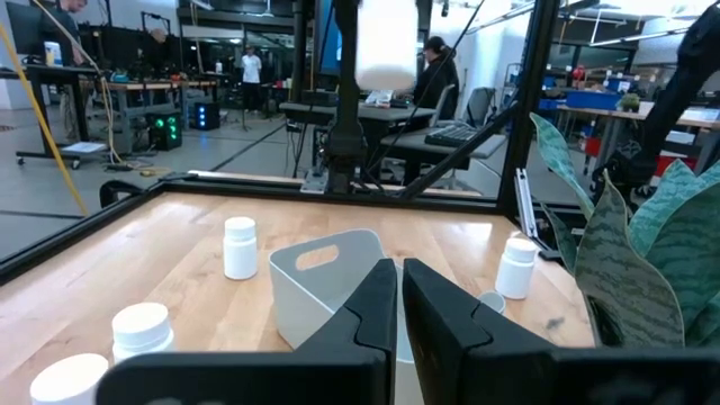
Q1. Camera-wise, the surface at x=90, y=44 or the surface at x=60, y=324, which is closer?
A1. The surface at x=60, y=324.

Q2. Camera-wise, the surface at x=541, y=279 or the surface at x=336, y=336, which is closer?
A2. The surface at x=336, y=336.

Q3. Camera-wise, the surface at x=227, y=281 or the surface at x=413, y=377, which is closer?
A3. The surface at x=413, y=377.

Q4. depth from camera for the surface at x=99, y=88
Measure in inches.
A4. 135.9 inches.

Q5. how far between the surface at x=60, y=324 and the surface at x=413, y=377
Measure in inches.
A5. 13.8 inches.

